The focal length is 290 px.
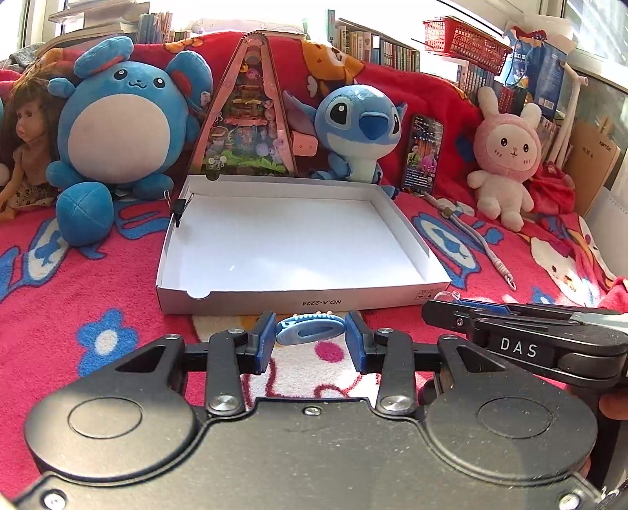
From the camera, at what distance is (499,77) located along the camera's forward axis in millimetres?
543

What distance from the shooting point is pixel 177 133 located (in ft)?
1.171

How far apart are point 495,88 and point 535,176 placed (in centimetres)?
24.2

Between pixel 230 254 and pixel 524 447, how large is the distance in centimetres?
31.3

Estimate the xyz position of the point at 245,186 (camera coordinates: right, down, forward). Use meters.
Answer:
(-0.096, -0.089, 0.416)

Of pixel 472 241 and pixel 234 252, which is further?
pixel 472 241

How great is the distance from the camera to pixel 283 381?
0.215m

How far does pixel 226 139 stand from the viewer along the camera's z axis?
1.312ft

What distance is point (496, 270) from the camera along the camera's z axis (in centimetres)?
40.4

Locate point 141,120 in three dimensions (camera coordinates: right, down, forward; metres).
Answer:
(-0.217, -0.161, 0.303)

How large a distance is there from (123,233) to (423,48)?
0.699m

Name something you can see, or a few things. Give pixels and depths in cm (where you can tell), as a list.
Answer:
- phone (425, 153): 55.0 cm
- binder clip (180, 207): 31.5 cm
- triangular picture box (251, 114): 38.8 cm
- white cardboard box (298, 302): 26.0 cm
- cord (482, 243)
- doll (23, 157)

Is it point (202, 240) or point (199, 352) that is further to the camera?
point (202, 240)

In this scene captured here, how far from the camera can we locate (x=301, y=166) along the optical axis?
1.514 feet

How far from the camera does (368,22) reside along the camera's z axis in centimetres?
46.7

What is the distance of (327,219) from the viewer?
41.6cm

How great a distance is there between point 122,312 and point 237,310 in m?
0.112
